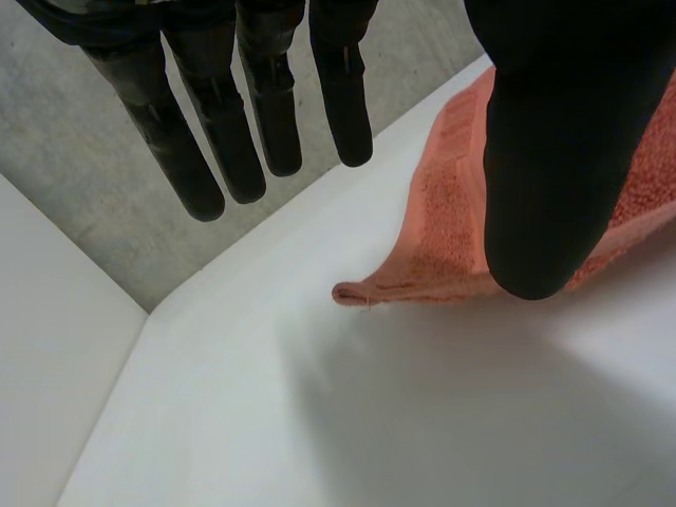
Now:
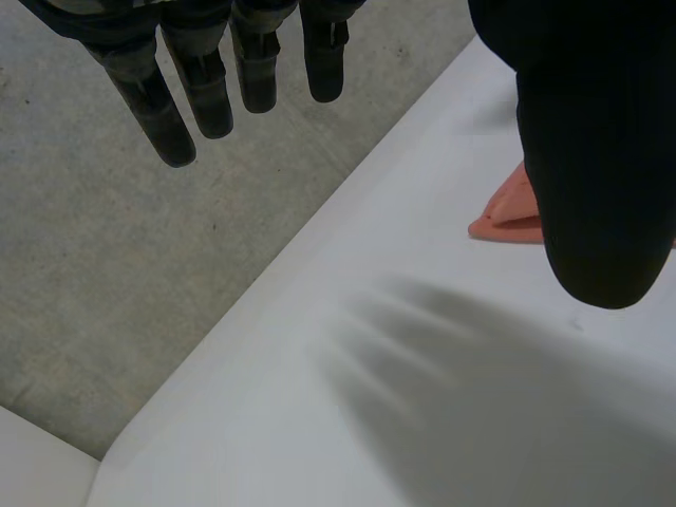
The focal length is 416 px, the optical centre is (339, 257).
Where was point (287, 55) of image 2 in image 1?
out of view
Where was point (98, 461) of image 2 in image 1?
[147, 313]
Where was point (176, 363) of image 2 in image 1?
[235, 238]
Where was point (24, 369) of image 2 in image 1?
[92, 207]
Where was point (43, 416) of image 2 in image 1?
[103, 258]
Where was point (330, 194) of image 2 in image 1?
[427, 94]
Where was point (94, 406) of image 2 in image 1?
[150, 260]
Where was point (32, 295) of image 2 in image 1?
[108, 133]
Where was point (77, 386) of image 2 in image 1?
[138, 236]
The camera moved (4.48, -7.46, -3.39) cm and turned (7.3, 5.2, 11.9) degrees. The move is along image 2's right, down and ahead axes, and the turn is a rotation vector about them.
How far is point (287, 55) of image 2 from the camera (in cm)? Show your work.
Match in image 1: out of view, so can't triangulate
Depth ≈ 62.7 cm
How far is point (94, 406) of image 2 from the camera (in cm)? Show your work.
Match in image 1: (150, 260)
Lens distortion: small
Corrected for the turn = (150, 260) rotated by (-7.3, -5.2, -11.9) degrees = (110, 360)
Disparity in y = 360 - 406 = -46 px
Pixels from centre = 360 - 257 = 103 px
Depth = (focal length × move down - pixels from centre × move ahead) / disparity = (416 × (-7.46) - 103 × (-3.39)) / (-46) = (-3103.36 - (-349.17)) / (-46) = -2754.19 / (-46) = 59.9 cm
